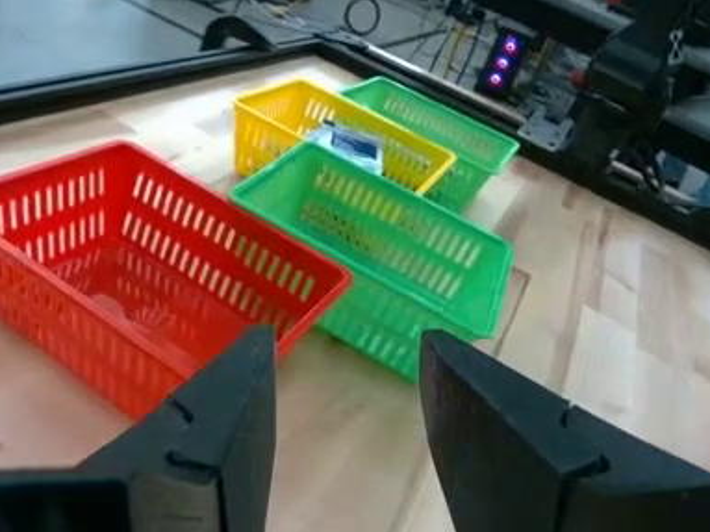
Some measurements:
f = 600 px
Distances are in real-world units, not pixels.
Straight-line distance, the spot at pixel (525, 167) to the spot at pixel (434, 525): five hundred nineteen millimetres.
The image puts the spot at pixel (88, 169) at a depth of three hundred fifteen millimetres.
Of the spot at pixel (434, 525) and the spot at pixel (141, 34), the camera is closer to the spot at pixel (434, 525).
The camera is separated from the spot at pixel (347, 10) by three thousand five hundred ten millimetres.
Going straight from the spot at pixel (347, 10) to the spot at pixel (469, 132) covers three thousand two hundred thirty-four millimetres.
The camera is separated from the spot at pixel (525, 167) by seven hundred seventeen millimetres.
